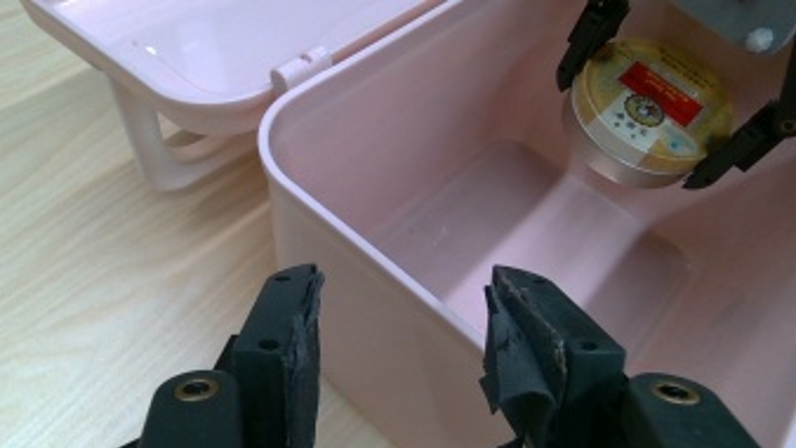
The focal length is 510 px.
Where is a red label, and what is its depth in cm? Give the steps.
Location: (639, 78)
Edge pixels: (627, 70), (693, 116)
Size in pixels = √((693 − 627)² + (116 − 70)²) = 80 px
Physical size ≈ 3.5 cm
Distance from the camera = focal length × physical size / size in pixels = 510 × 3.5 / 80 = 22.3 cm
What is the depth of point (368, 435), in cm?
23.3
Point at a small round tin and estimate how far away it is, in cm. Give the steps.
Location: (648, 114)
Edge pixels: (590, 166), (695, 61)
Size in pixels = √((695 − 590)² + (166 − 61)²) = 148 px
Physical size ≈ 6.9 cm
Distance from the camera = focal length × physical size / size in pixels = 510 × 6.9 / 148 = 23.8 cm
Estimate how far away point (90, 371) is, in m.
0.23
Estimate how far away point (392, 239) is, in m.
0.28
